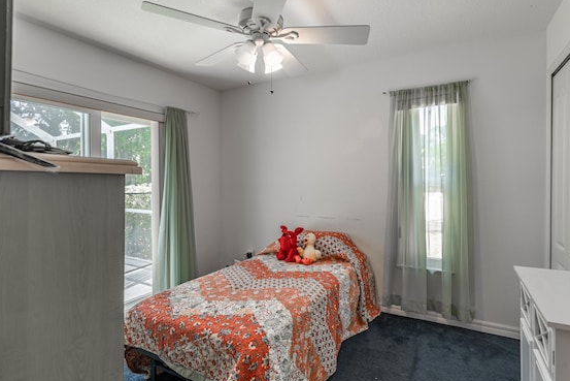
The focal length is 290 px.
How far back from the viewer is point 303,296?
2038mm

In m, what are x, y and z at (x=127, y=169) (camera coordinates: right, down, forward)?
(-0.37, -0.05, 0.69)

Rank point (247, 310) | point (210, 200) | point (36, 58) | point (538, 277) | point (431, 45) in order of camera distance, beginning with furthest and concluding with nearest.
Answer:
1. point (210, 200)
2. point (431, 45)
3. point (36, 58)
4. point (247, 310)
5. point (538, 277)

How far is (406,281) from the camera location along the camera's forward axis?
9.09 feet

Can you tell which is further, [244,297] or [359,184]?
[359,184]

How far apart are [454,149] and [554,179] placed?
0.72 meters

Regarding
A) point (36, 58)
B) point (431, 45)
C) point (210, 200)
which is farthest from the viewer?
point (210, 200)

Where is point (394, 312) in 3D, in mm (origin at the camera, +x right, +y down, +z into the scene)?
(1098, 1215, 2919)

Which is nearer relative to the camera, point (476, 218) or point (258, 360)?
point (258, 360)

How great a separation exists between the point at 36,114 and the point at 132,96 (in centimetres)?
79

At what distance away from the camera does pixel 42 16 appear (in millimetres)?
2108

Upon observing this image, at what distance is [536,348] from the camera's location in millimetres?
1109

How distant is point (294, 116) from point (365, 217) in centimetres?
144

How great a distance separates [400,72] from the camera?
2.85 meters

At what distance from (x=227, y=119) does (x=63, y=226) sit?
3.52 m

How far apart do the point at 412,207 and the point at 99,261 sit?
2633 millimetres

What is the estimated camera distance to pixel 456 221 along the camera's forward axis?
2542mm

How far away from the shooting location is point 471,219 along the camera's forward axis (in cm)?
251

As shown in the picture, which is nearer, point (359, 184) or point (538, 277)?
point (538, 277)

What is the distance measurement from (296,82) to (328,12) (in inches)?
52.4

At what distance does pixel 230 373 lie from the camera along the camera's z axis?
1494 millimetres

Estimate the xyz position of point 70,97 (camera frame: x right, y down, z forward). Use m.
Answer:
(-1.77, -0.77, 2.43)

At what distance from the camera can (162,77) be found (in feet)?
10.4
